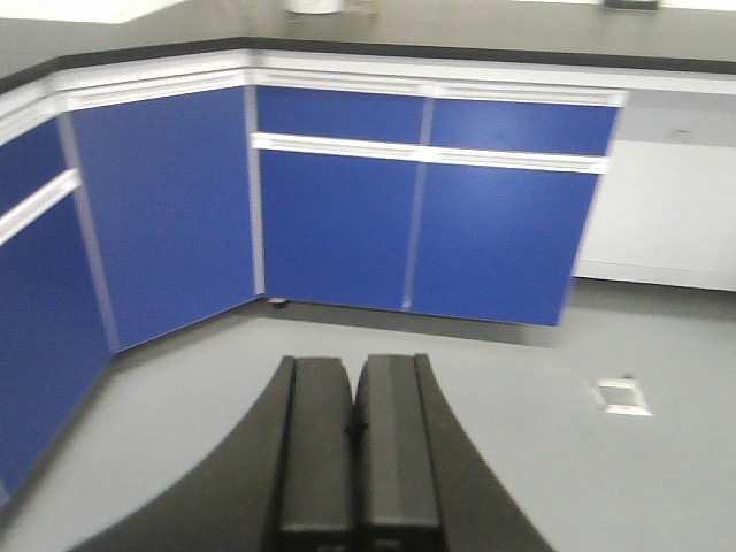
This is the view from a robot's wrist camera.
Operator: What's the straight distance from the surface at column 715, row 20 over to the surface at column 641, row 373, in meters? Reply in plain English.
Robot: Just about 0.91 metres.
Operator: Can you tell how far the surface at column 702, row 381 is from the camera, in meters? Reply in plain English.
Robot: Somewhere near 1.42 metres.
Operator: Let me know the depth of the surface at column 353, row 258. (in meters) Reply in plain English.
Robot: About 1.41 metres from the camera.
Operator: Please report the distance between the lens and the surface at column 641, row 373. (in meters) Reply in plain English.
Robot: 1.43 metres from the camera.
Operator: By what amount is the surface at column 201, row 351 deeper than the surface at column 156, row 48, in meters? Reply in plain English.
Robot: 0.38 metres farther.
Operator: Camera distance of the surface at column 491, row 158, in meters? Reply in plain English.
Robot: Somewhere near 1.24 metres.
